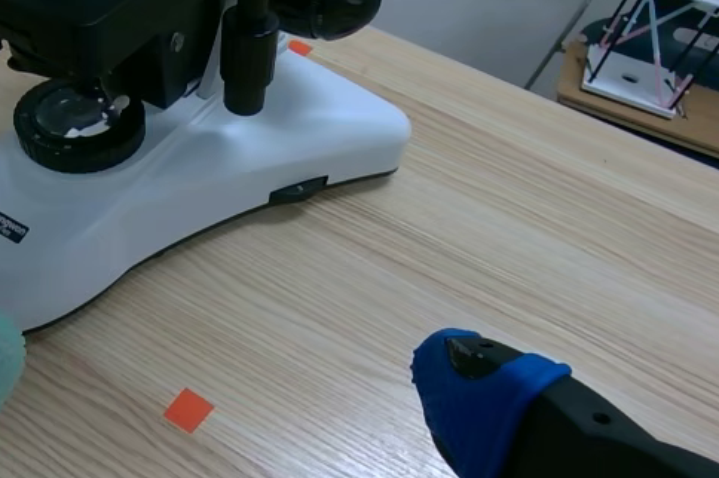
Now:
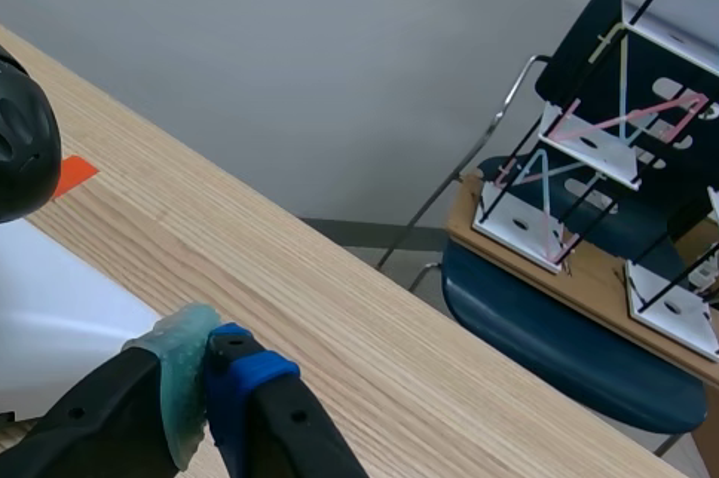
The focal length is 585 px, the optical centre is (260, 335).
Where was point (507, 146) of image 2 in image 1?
[609, 7]
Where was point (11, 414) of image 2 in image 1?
[326, 178]
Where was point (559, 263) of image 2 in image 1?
[673, 107]
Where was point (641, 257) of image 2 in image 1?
out of view
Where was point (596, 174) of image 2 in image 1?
[706, 14]
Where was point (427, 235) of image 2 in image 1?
hidden
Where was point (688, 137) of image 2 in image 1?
out of view
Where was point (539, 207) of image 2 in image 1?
[649, 58]
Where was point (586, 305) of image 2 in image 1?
[704, 143]
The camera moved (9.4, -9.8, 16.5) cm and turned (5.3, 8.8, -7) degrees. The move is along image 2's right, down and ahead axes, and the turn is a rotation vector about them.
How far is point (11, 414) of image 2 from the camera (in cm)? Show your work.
Same point in image 1: (326, 178)
Lens distortion: small
Without the rotation = (326, 178) rotated by (-5.3, -8.8, 7) degrees = (250, 239)
Shift in x = 250 - 11 = 239 px
Pixels from centre = 250 - 260 = -10 px
Depth = (focal length · move right - pixels from centre · move ahead) / shift = (585 · 9.4 - (-10) · 16.5) / 239 = (5499 - (-165)) / 239 = 5664 / 239 = 23.7 cm
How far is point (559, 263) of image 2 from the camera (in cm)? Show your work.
Same point in image 1: (673, 107)
Lens distortion: too large to triangulate
Depth by eye ≈ 98.1 cm
